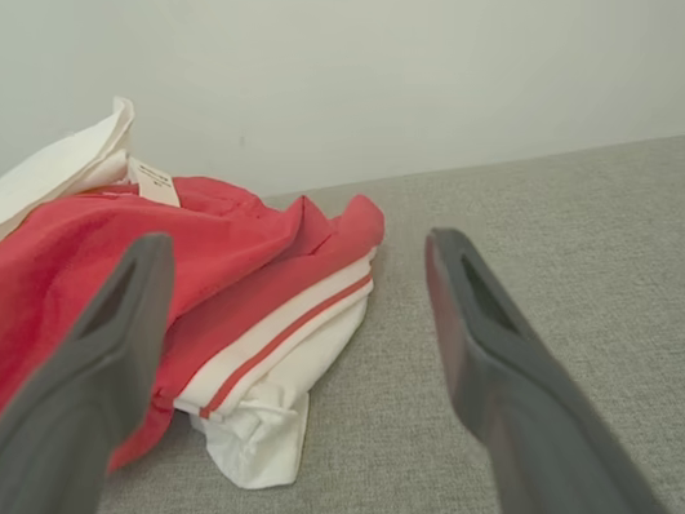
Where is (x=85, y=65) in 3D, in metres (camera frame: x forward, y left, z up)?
(0.593, 0.248, 0.186)

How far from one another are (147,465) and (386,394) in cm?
10.0

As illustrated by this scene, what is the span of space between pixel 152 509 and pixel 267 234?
0.379 ft

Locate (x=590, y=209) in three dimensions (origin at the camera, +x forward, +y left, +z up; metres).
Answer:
(0.370, -0.145, 0.028)

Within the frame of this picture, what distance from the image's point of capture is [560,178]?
16.50 inches

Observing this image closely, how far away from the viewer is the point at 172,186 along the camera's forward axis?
32.2cm

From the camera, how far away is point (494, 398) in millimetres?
82

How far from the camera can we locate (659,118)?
1.985ft

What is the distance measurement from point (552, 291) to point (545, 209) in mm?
88

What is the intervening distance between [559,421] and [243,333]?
0.618 ft

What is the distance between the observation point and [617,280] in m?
0.306

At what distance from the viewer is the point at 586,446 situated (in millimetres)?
71

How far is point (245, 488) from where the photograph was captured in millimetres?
234

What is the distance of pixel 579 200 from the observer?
38.5 centimetres

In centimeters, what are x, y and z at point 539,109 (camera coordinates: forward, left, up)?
(60.4, -19.0, 14.2)

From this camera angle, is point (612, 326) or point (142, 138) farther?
point (142, 138)

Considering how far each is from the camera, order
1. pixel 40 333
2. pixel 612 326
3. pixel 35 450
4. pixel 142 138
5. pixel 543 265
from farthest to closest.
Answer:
pixel 142 138
pixel 543 265
pixel 612 326
pixel 40 333
pixel 35 450

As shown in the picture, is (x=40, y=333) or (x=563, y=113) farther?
(x=563, y=113)

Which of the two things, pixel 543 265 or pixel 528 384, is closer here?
pixel 528 384

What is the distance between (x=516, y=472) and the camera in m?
0.075

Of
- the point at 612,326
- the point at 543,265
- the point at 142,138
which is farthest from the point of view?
the point at 142,138

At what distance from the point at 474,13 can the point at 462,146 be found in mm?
126

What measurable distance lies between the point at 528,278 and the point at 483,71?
12.99 inches
